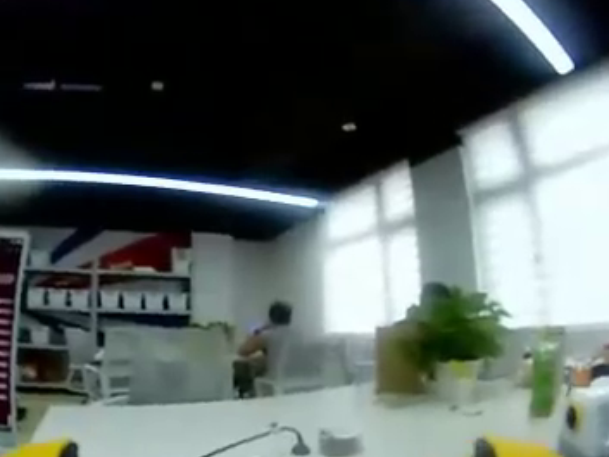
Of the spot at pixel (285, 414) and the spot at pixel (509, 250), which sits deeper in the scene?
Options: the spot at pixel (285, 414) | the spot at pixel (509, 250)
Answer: the spot at pixel (509, 250)
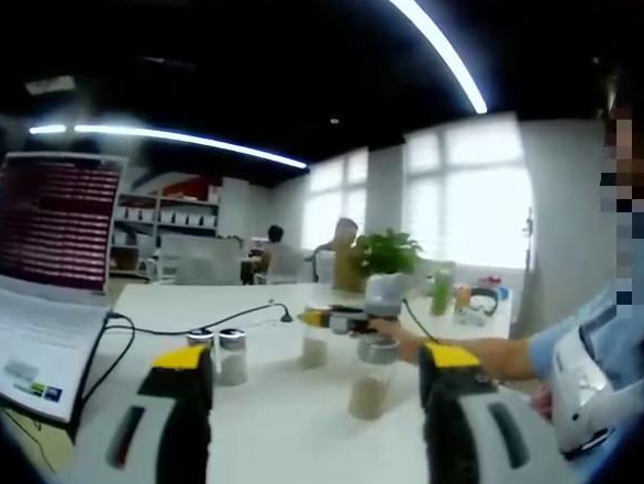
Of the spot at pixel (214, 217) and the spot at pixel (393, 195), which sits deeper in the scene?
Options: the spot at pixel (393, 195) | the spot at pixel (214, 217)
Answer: the spot at pixel (214, 217)
